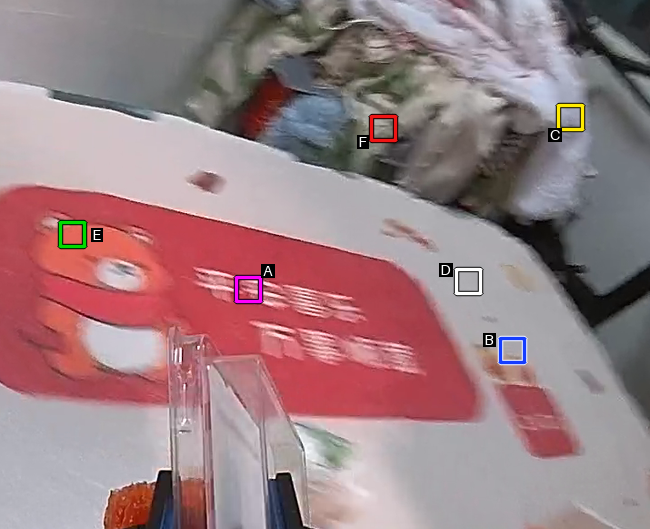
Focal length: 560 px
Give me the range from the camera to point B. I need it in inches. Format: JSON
{"result_in": 21.3}
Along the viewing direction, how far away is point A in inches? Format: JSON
{"result_in": 15.2}
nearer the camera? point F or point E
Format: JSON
{"result": "point E"}
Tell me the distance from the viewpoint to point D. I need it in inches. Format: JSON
{"result_in": 23.7}
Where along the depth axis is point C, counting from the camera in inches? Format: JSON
{"result_in": 38.0}
